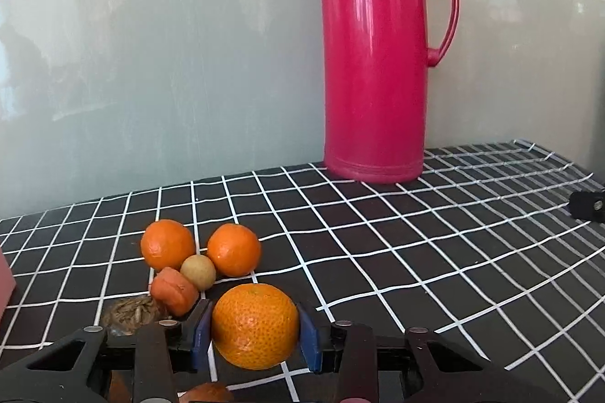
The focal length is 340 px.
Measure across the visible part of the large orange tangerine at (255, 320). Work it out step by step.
True span ≈ 3.5 cm
Edge pixels: (255, 283), (255, 370)
Span in pixels = 370 − 283 = 87 px
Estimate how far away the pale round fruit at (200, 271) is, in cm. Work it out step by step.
True span ≈ 2.5 cm
Edge pixels: (187, 258), (213, 283)
Span in pixels = √((213 − 187)² + (283 − 258)²) = 36 px
Depth = focal length × true span ÷ span in pixels = 340 × 2.5 ÷ 36 = 23.6 cm
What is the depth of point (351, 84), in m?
0.35
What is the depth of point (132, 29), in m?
0.35
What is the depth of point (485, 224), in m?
0.29
